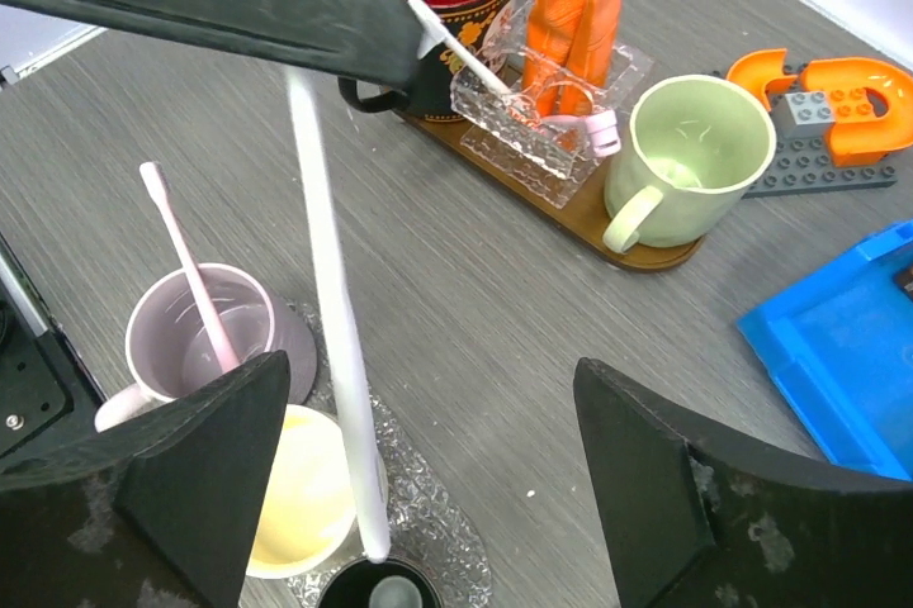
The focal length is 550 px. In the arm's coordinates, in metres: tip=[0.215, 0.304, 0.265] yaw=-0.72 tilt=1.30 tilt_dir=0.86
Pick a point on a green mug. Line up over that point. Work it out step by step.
Green mug: at (690, 152)
Going straight down, the gripper lands at: (447, 476)
Offset right in the image ≈ 0.176 m
Offset up in the image ≈ 0.216 m
Image right, in the arm's axes = (cos(yaw), sin(yaw)) = (cos(-0.72), sin(-0.72)) = (0.752, -0.659)
Image up, in the arm's axes = (-sin(yaw), cos(yaw)) = (0.659, 0.752)
Move = offset right × image right + offset up × image up = 0.176 × (0.752, -0.659) + 0.216 × (0.659, 0.752) = (0.275, 0.046) m
Target = tip + move = (0.215, 0.304) + (0.275, 0.046) = (0.490, 0.350) m
Distance to move = √(0.275² + 0.046²) = 0.279 m
Already lined up (within 0.02 m)? 0.279 ≥ 0.02, so no
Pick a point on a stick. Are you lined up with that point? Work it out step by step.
Stick: at (335, 291)
Going straight down, the gripper lands at: (447, 476)
Offset right in the image ≈ -0.023 m
Offset up in the image ≈ 0.014 m
Image right, in the arm's axes = (cos(yaw), sin(yaw)) = (cos(-0.72), sin(-0.72)) = (0.752, -0.659)
Image up, in the arm's axes = (-sin(yaw), cos(yaw)) = (0.659, 0.752)
Move = offset right × image right + offset up × image up = -0.023 × (0.752, -0.659) + 0.014 × (0.659, 0.752) = (-0.008, 0.026) m
Target = tip + move = (0.215, 0.304) + (-0.008, 0.026) = (0.207, 0.330) m
Distance to move = √((-0.008)² + 0.026²) = 0.027 m
Lined up (within 0.02 m)? 0.027 ≥ 0.02, so no
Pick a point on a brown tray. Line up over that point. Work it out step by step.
Brown tray: at (571, 215)
Going straight down, the gripper lands at: (447, 476)
Offset right in the image ≈ 0.094 m
Offset up in the image ≈ 0.185 m
Image right, in the arm's axes = (cos(yaw), sin(yaw)) = (cos(-0.72), sin(-0.72)) = (0.752, -0.659)
Image up, in the arm's axes = (-sin(yaw), cos(yaw)) = (0.659, 0.752)
Move = offset right × image right + offset up × image up = 0.094 × (0.752, -0.659) + 0.185 × (0.659, 0.752) = (0.193, 0.077) m
Target = tip + move = (0.215, 0.304) + (0.193, 0.077) = (0.408, 0.381) m
Distance to move = √(0.193² + 0.077²) = 0.208 m
Already lined up (within 0.02 m)? 0.208 ≥ 0.02, so no
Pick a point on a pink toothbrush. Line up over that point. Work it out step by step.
Pink toothbrush: at (193, 280)
Going straight down, the gripper lands at: (447, 476)
Offset right in the image ≈ -0.154 m
Offset up in the image ≈ 0.103 m
Image right, in the arm's axes = (cos(yaw), sin(yaw)) = (cos(-0.72), sin(-0.72)) = (0.752, -0.659)
Image up, in the arm's axes = (-sin(yaw), cos(yaw)) = (0.659, 0.752)
Move = offset right × image right + offset up × image up = -0.154 × (0.752, -0.659) + 0.103 × (0.659, 0.752) = (-0.048, 0.179) m
Target = tip + move = (0.215, 0.304) + (-0.048, 0.179) = (0.167, 0.483) m
Distance to move = √((-0.048)² + 0.179²) = 0.185 m
Already lined up (within 0.02 m)? 0.185 ≥ 0.02, so no
